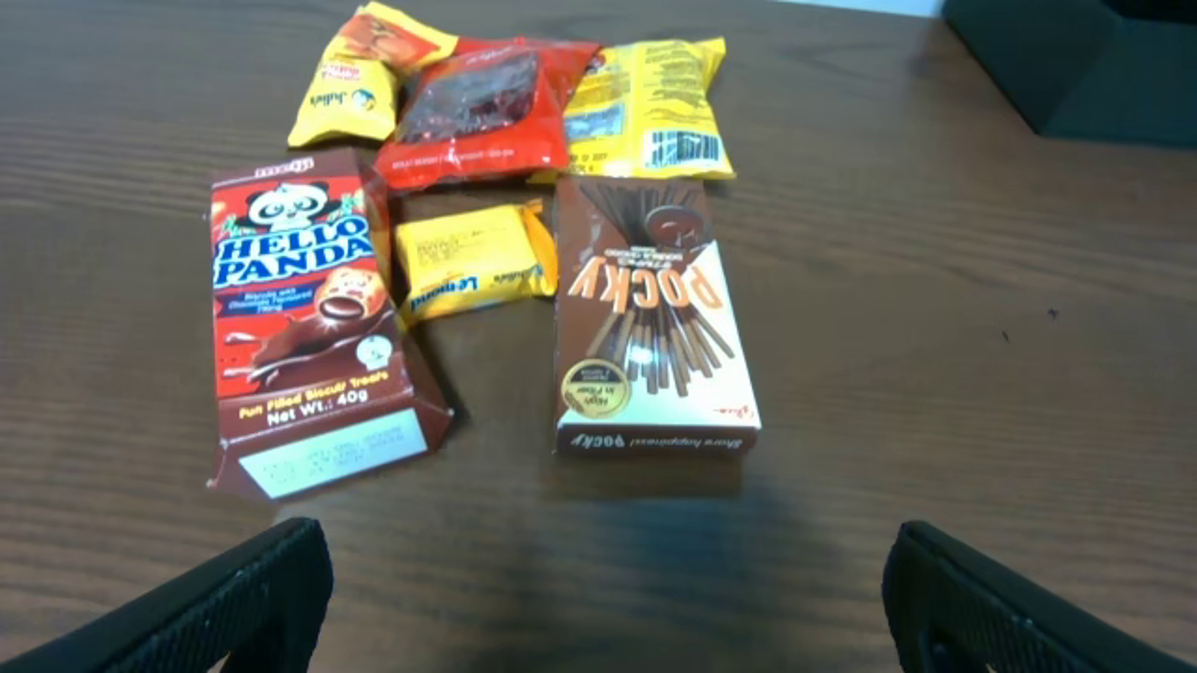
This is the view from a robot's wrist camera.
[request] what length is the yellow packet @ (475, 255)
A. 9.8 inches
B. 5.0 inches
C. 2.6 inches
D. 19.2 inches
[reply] C. 2.6 inches
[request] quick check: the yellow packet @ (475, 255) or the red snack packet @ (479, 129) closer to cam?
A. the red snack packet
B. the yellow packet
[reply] B. the yellow packet
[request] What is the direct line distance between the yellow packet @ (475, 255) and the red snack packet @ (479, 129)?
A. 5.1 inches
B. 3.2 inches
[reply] B. 3.2 inches
